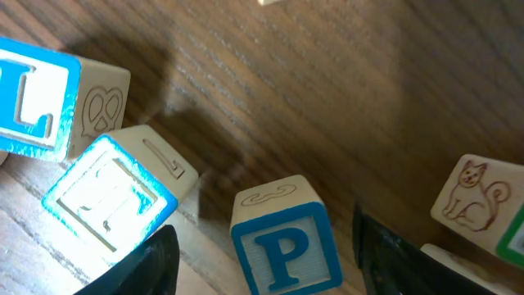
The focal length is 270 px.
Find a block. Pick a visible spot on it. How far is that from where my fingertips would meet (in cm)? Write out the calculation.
Where the fingertips would meet: pixel (258, 244), depth ≈ 9.5 cm
Block: pixel (281, 228), depth ≈ 7.9 cm
Forward = object depth - fingertip depth = 7.9 - 9.5 = -1.6 cm
Right of the fingertips ≈ 0.7 cm
Down from the fingertips ≈ -1.1 cm
Distance = √(forward² + right² + down²) = √((-1.6)² + 0.7² + (-1.1)²) = 2.1 cm
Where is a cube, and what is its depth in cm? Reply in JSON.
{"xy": [126, 183], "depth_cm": 7.5}
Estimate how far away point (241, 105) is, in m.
0.103
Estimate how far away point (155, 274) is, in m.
0.077
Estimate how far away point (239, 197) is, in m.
0.101
